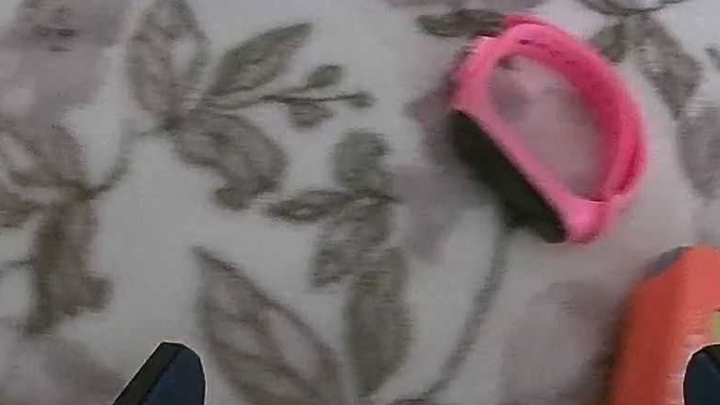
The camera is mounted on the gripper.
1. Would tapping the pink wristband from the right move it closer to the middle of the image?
yes
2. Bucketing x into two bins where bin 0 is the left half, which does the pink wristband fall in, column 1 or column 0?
column 1
